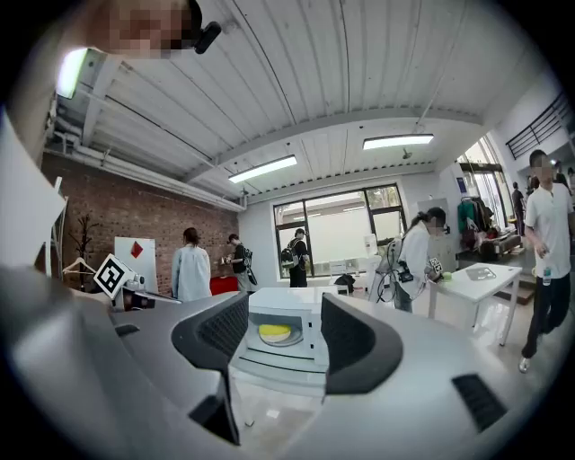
Looking at this photo, what's the depth of the surface at (206, 114)? Tell me briefly.
Answer: It's roughly 123 centimeters from the lens.
How far is the round pale plate located at (289, 340) from where the picture was taken? Tell me briefly.
Answer: Approximately 53 centimeters.
Distance of the surface at (246, 343) from the lens? Tell me briefly.
Answer: The depth is 52 centimeters.
distance from camera to the surface at (375, 152)? Tell me briefly.
Answer: That's 227 centimeters.
the depth at the surface at (335, 211)? Tell me briefly.
Answer: Close to 356 centimeters.
How far from the camera would you say the surface at (223, 222) is? Tell me briefly.
Answer: I'd say 357 centimeters.
distance the round pale plate located at (289, 340) and the surface at (375, 152)
Tell me briefly.
Answer: roughly 324 centimeters
Is the gap between the camera and the surface at (393, 122) smaller than 70 centimeters? Write 1 for yes and 0 for no.
Answer: 0
